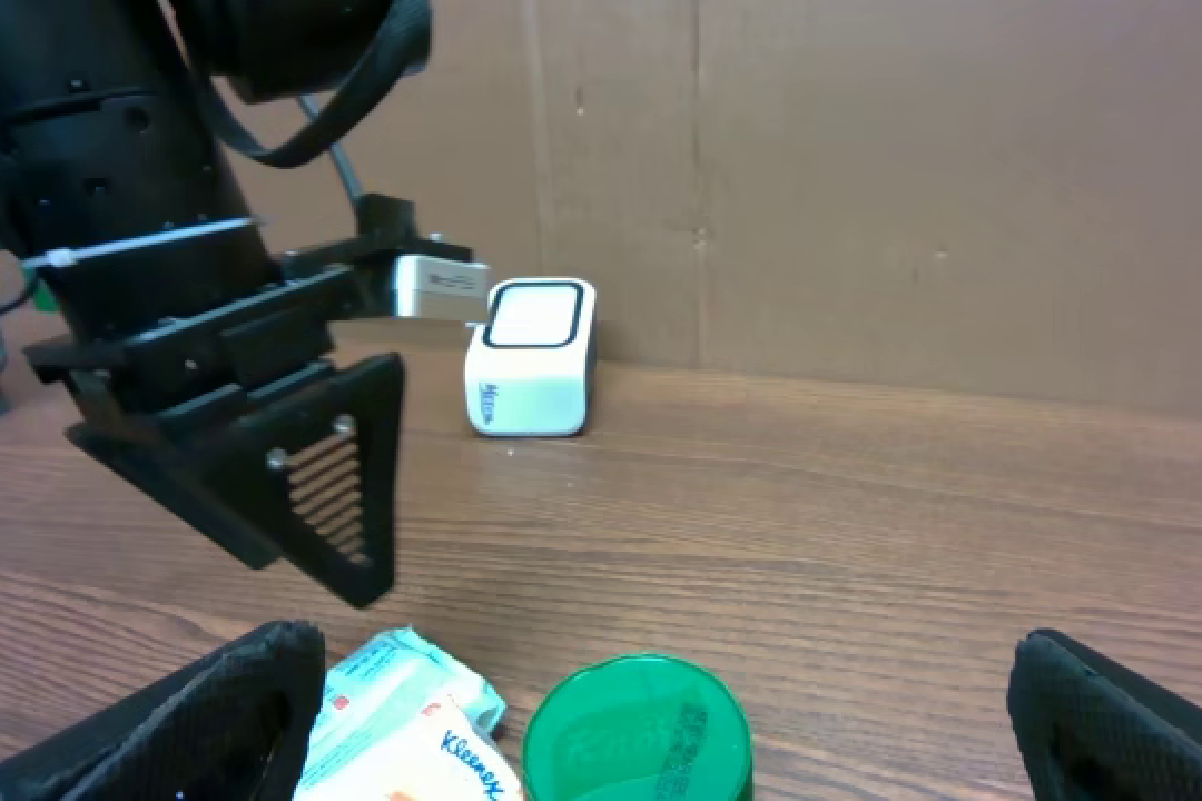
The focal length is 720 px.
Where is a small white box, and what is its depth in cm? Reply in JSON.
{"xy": [533, 343], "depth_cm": 54.0}
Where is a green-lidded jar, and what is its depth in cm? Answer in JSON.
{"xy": [637, 733], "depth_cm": 20.7}
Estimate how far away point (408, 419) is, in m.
0.58
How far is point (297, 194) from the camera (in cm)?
71.8
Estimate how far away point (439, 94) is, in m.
0.63
